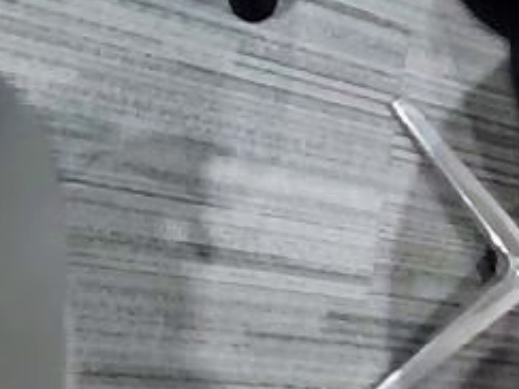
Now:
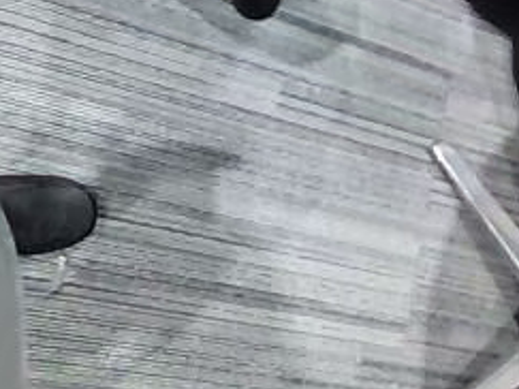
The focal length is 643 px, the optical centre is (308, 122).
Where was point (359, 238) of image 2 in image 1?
[322, 194]
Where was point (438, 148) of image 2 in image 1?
[398, 104]
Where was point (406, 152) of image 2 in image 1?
[367, 109]
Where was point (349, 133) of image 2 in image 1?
[308, 91]
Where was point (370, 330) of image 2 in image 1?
[334, 283]
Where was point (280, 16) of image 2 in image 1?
out of view
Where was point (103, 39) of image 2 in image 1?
out of view
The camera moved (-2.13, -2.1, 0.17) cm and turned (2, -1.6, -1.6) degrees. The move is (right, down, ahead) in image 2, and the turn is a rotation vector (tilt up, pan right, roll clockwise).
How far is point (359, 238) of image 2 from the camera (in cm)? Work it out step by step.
Same point in image 1: (322, 194)
Lens distortion: small
Corrected for the turn = (322, 194) rotated by (-2, 1.6, 1.6) degrees = (338, 218)
Disparity in x = 338 - 359 = -21 px
Pixels from centre = 338 - 308 = 30 px
Depth = (focal length * move right - pixels from centre * move ahead) / disparity = (643 * (-2.13) - 30 * 0.17) / (-21) = (-1369.59 - 5.1) / (-21) = -1374.69 / (-21) = 65.5 cm
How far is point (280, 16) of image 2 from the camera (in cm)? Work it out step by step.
Same point in image 1: out of view, so can't triangulate
Estimated depth: about 63.6 cm
